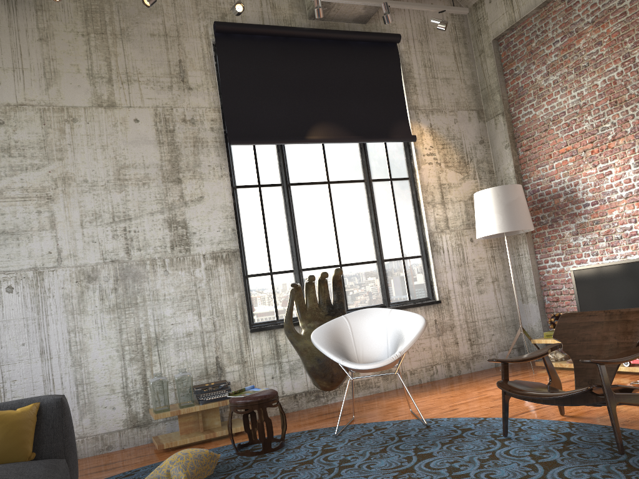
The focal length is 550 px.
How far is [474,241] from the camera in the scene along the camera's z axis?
7.41 m

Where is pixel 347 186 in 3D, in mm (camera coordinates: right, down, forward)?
(347, -890, 6914)

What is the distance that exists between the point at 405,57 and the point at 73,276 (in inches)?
196

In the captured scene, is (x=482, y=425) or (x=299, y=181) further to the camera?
(x=299, y=181)

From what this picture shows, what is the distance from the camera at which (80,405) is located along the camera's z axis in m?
5.36

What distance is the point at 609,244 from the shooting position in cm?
626

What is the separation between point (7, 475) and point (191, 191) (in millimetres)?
3939

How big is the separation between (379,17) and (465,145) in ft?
6.77

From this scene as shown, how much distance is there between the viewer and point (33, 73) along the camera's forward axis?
560cm

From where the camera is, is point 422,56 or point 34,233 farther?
point 422,56

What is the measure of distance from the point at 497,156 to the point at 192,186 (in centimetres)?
419

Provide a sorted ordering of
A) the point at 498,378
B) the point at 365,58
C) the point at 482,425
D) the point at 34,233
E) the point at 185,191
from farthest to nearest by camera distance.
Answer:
the point at 365,58 → the point at 498,378 → the point at 185,191 → the point at 34,233 → the point at 482,425

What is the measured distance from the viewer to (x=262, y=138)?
6.32m

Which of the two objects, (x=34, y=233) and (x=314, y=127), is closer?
(x=34, y=233)

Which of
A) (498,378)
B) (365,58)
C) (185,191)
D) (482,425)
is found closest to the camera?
(482,425)

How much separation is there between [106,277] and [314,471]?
3063mm

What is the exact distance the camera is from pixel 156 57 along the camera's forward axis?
6.11 meters

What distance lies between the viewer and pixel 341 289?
6.03 meters

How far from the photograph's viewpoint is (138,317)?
5673mm

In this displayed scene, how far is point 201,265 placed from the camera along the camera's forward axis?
5985 mm

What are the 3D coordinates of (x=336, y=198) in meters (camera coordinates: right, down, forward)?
(0.20, -0.73, 6.83)

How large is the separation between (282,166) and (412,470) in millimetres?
4049

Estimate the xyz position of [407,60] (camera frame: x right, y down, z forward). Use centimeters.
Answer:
(117, -264, 739)
